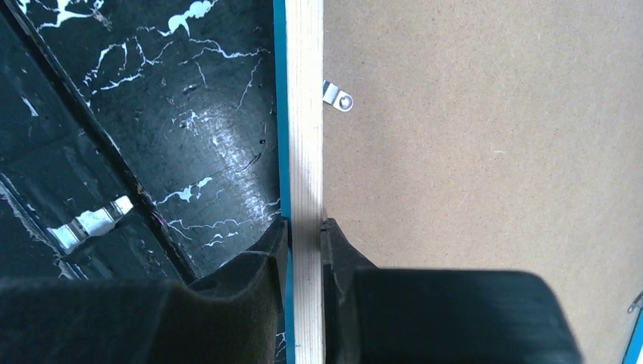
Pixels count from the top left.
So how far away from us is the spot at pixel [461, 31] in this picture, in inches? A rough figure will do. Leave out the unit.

6

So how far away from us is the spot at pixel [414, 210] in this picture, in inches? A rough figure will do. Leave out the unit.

7

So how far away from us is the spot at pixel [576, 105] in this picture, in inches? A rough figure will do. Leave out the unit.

8

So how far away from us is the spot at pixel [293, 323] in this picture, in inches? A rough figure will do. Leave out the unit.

6

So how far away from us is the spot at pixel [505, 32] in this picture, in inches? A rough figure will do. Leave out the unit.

6

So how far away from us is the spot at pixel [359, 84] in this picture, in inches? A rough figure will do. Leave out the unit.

6

